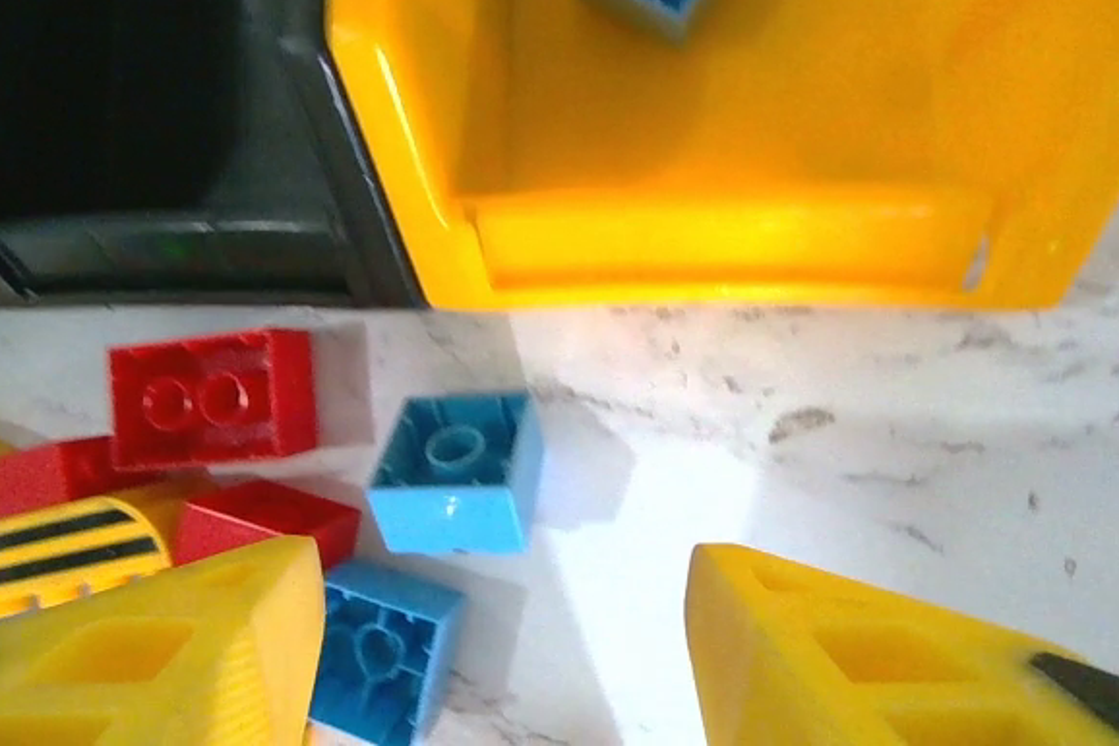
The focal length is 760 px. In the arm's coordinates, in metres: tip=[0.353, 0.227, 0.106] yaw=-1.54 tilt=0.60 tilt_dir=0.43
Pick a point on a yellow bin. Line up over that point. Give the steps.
Yellow bin: pixel (715, 233)
Going straight down, the gripper lands at: (609, 483)
Offset right in the image: about 0.026 m
Offset up in the image: about 0.051 m
Image right, in the arm's axes = (cos(yaw), sin(yaw)) = (cos(-1.54), sin(-1.54)) = (0.031, -1.000)
Image up, in the arm's axes = (-sin(yaw), cos(yaw)) = (1.000, 0.031)
Move = offset right * image right + offset up * image up = 0.026 * (0.031, -1.000) + 0.051 * (1.000, 0.031) = (0.052, -0.024) m
Target = tip + move = (0.353, 0.227) + (0.052, -0.024) = (0.405, 0.203) m
Distance to move = sqrt(0.052^2 + (-0.024)^2) = 0.057 m
Lined up already (within 0.02 m)? 0.057 >= 0.02, so no
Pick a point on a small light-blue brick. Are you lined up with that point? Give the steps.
Small light-blue brick: pixel (455, 471)
Going straight down, the gripper lands at: (609, 483)
Offset right in the image: about -0.029 m
Offset up in the image: about 0.005 m
Image right, in the arm's axes = (cos(yaw), sin(yaw)) = (cos(-1.54), sin(-1.54)) = (0.031, -1.000)
Image up, in the arm's axes = (-sin(yaw), cos(yaw)) = (1.000, 0.031)
Move = offset right * image right + offset up * image up = -0.029 * (0.031, -1.000) + 0.005 * (1.000, 0.031) = (0.004, 0.029) m
Target = tip + move = (0.353, 0.227) + (0.004, 0.029) = (0.357, 0.256) m
Distance to move = sqrt(0.004^2 + 0.029^2) = 0.029 m
Lined up (within 0.02 m)? 0.029 >= 0.02, so no
